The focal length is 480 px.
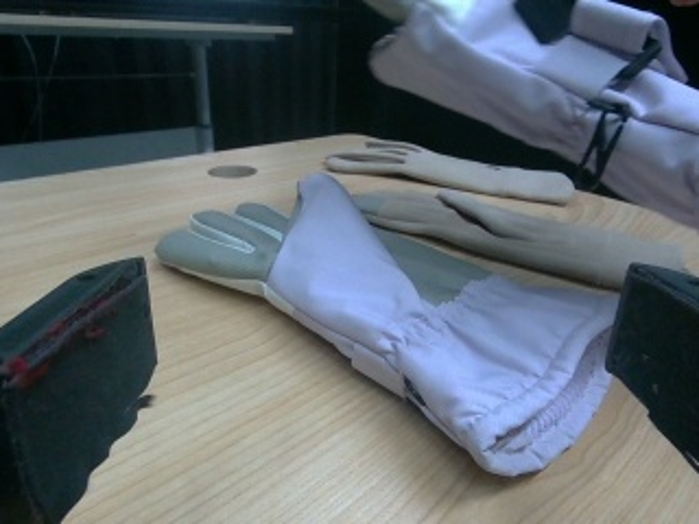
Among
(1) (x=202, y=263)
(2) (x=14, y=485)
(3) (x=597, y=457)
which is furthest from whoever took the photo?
(1) (x=202, y=263)

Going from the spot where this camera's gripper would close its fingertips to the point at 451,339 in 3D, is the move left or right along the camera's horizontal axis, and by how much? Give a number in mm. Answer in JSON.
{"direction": "right", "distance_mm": 34}

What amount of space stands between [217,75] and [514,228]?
3.888 feet

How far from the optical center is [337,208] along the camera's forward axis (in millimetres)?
253

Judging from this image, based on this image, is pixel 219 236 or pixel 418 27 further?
pixel 219 236

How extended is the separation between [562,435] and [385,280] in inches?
3.63

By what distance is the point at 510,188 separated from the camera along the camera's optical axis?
452mm

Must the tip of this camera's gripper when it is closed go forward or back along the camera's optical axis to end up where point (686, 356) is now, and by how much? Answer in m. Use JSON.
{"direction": "back", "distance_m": 0.037}

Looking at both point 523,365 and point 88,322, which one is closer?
point 88,322

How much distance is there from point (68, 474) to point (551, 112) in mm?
210

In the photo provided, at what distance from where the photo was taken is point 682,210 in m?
0.209

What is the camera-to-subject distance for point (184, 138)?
48.99 inches

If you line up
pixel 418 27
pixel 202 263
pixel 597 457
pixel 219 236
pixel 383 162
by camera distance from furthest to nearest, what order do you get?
pixel 383 162
pixel 219 236
pixel 202 263
pixel 418 27
pixel 597 457

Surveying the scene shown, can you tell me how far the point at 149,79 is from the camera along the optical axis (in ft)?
4.140

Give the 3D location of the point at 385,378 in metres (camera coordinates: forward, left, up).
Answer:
(0.189, -0.014, -0.047)

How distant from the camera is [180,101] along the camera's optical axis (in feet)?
4.345

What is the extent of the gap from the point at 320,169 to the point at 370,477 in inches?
15.57

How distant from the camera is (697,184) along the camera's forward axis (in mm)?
196

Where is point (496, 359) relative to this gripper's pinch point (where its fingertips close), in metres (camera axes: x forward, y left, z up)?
(0.066, -0.049, -0.029)

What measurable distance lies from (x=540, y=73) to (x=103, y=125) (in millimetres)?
1317

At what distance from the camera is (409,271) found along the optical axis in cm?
24.7

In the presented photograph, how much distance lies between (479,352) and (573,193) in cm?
35.1

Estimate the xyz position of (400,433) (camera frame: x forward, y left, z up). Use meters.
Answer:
(0.179, -0.019, -0.065)

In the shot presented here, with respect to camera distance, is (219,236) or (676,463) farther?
(219,236)

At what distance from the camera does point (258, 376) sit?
0.203 metres

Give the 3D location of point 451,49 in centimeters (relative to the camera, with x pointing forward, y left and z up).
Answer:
(20.1, -4.3, 9.0)

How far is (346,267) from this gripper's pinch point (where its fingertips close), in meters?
0.110
